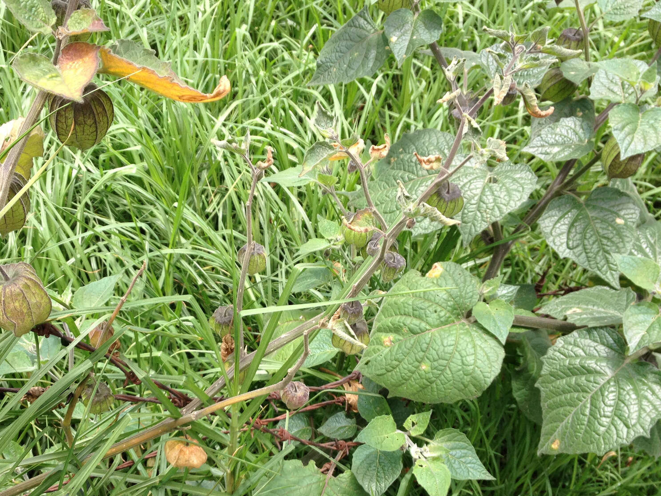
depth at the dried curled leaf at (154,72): 0.393 m
